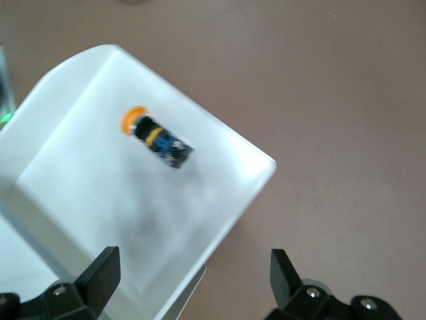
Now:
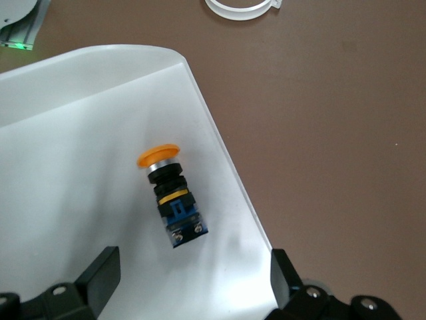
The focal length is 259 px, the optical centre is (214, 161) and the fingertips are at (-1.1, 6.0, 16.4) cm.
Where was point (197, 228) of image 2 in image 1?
[179, 146]
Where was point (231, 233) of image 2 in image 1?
[210, 141]
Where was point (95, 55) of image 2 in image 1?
[54, 77]
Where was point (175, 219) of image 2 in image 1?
[163, 149]
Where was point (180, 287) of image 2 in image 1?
[195, 194]
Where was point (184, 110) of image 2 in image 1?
[136, 81]
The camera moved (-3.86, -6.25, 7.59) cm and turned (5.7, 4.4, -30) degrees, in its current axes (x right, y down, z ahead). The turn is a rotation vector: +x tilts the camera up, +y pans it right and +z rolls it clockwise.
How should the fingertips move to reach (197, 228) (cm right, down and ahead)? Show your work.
Same point in image 1: (179, 146)
Lens distortion: small
Without the rotation = (179, 146) rotated by (-5.7, -4.4, 30) degrees = (165, 150)
Shift in y = 150 - 228 = -78 px
Pixels from centre = 150 - 161 = -11 px
Depth = (focal length * move down - pixels from centre * move ahead) / shift = (259 * (-6.25) - (-11) * 7.59) / (-78) = (-1618.75 - (-83.49)) / (-78) = -1535.26 / (-78) = 19.7 cm
Right of the camera = (x - centre x) * depth / focal length = (197 - 214) * 19.7 / 259 = -1.3 cm
Down from the camera = (y - centre y) * depth / focal length = (228 - 161) * 19.7 / 259 = 5.1 cm
Offset = (right, down, depth) - fingertips = (-1.3, 5.1, 19.7) - (-1.1, 6.0, 16.4) = (-0.2, -0.9, 3.3) cm
Between the fingers? no
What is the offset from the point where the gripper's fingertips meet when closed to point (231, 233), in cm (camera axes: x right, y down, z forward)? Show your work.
Same point in image 1: (210, 141)
Lens distortion: small
Without the rotation = (210, 141) rotated by (-5.7, -4.4, 30) degrees = (195, 161)
Shift in y = 161 - 233 = -72 px
Pixels from centre = 161 - 161 = 0 px
Depth = (focal length * move down - pixels from centre * move ahead) / shift = (259 * (-6.25) - 0 * 7.59) / (-72) = (-1618.75 - 0) / (-72) = -1618.75 / (-72) = 22.5 cm
Right of the camera = (x - centre x) * depth / focal length = (231 - 214) * 22.5 / 259 = 1.5 cm
Down from the camera = (y - centre y) * depth / focal length = (233 - 161) * 22.5 / 259 = 6.3 cm
Offset = (right, down, depth) - fingertips = (1.5, 6.3, 22.5) - (-1.1, 6.0, 16.4) = (2.6, 0.3, 6.1) cm
Between the fingers? no
